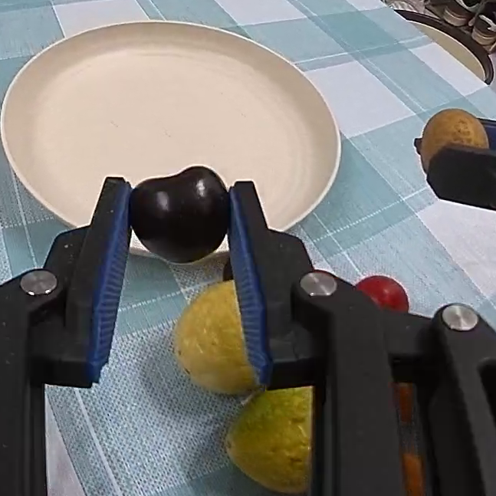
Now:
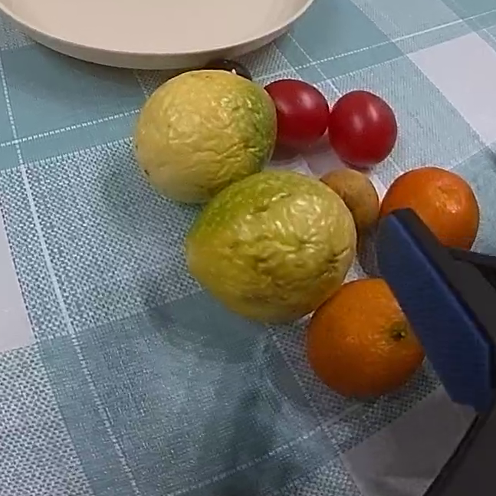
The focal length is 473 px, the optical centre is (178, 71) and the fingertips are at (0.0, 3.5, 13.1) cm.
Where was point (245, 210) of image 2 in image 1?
[284, 422]
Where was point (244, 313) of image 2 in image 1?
[279, 491]
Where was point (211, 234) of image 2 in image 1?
[255, 439]
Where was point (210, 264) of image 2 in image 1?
[253, 462]
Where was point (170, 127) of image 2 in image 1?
[214, 345]
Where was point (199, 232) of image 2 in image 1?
[243, 434]
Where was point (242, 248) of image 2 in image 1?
[281, 451]
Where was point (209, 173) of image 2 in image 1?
[247, 380]
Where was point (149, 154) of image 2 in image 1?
[192, 362]
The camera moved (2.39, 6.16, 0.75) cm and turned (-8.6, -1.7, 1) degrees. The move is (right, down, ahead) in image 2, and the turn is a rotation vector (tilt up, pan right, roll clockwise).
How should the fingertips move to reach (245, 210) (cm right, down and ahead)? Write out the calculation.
In image 1: (284, 422)
Lens distortion: too large to triangulate
Depth ≈ 14.2 cm
Right of the camera ≈ 2.1 cm
Down from the camera ≈ 4.4 cm
From the fingertips = (right, down, depth) − fingertips = (2.1, 4.4, 14.2) − (0.0, 3.5, 13.1) = (2.1, 0.9, 1.1) cm
Would the fingertips close on that exact spot? maybe
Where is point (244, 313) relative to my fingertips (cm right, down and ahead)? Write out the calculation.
In image 1: (279, 491)
Lens distortion: too large to triangulate
Depth ≈ 14.0 cm
Right of the camera ≈ 2.2 cm
Down from the camera ≈ 8.0 cm
From the fingertips = (right, down, depth) − fingertips = (2.2, 8.0, 14.0) − (0.0, 3.5, 13.1) = (2.2, 4.5, 0.9) cm
Would the fingertips close on that exact spot? no
